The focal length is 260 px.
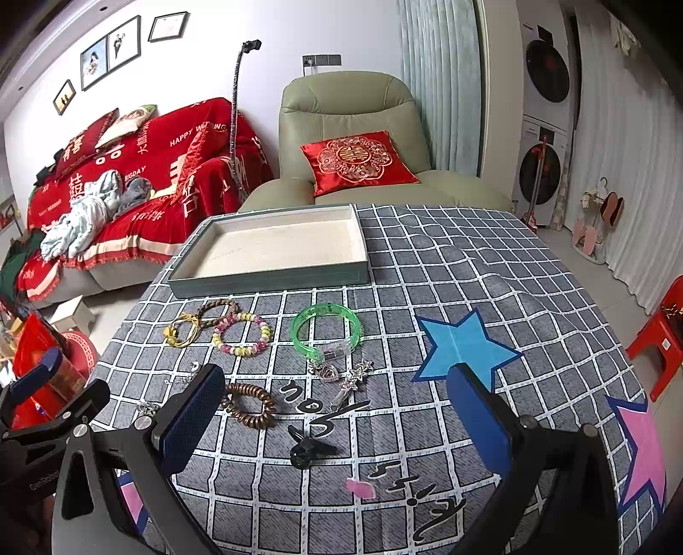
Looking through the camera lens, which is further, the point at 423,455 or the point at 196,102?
the point at 196,102

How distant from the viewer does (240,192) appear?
935 mm

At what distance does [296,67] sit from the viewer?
1244 millimetres

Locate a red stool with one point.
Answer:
(660, 337)

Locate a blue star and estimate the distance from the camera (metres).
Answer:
[463,344], 0.260 metres

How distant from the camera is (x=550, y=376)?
0.680 feet

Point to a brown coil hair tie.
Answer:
(250, 406)

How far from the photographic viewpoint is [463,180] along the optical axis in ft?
2.942

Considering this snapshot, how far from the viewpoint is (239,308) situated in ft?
1.084

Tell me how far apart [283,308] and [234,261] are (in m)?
0.153

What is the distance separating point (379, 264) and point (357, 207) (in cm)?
22.5

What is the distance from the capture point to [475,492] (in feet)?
0.457

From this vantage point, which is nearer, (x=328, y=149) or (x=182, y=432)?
(x=182, y=432)

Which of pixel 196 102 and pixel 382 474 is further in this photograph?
pixel 196 102

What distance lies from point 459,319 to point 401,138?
1.207 metres

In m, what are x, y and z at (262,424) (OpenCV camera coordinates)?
(-0.063, 0.116, 0.203)

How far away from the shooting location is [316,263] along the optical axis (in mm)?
393

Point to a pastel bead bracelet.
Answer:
(243, 335)

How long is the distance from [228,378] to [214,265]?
23.4cm

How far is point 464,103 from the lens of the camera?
34.66 inches

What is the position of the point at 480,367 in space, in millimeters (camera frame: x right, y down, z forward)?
(151, 79, 235)

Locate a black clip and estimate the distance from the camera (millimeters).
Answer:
[307,448], 175 millimeters

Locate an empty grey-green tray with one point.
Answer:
(273, 280)
